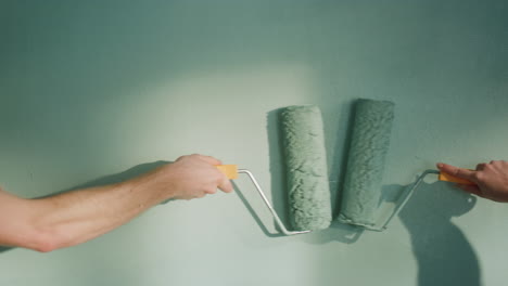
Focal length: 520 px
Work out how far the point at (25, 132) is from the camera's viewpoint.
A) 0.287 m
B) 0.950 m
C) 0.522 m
B
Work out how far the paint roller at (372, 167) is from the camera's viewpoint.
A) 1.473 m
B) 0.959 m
B
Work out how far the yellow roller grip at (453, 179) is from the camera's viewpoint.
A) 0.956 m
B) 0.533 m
A
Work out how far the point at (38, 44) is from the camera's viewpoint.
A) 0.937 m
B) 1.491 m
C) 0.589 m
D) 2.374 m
A
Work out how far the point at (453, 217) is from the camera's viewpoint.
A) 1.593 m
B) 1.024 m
B
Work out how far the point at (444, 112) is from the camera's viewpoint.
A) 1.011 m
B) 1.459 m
A
